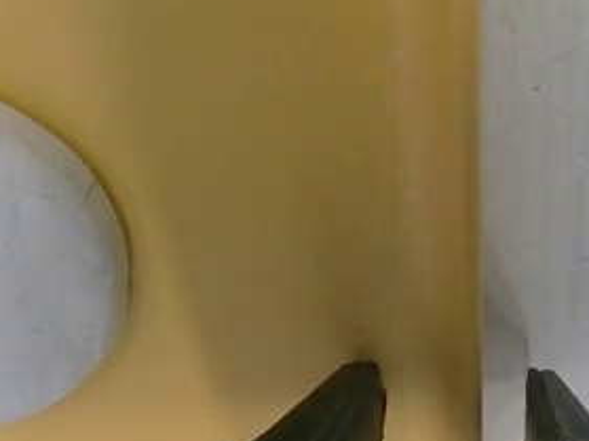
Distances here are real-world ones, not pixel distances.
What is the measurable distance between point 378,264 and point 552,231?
0.088 feet

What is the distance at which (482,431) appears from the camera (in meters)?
0.16

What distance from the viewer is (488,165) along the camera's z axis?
12.9 cm

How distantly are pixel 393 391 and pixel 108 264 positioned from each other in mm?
51

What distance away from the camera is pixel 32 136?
127 millimetres

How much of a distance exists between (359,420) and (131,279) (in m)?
0.04

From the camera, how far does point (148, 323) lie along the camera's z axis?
14.7 cm

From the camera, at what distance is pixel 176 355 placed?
5.91 inches

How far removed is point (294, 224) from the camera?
0.14 meters

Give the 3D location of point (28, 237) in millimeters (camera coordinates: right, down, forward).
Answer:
(-35, 3, 132)

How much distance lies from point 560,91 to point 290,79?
1.42 inches

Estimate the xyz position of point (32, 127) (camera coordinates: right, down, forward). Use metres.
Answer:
(-0.033, -0.012, 0.128)

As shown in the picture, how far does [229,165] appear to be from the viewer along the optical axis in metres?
0.13

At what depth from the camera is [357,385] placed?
13.0 cm

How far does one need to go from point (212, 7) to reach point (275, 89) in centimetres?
1.3

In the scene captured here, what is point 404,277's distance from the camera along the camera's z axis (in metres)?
0.14

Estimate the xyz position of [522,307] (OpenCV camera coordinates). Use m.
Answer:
(0.037, 0.014, 0.143)
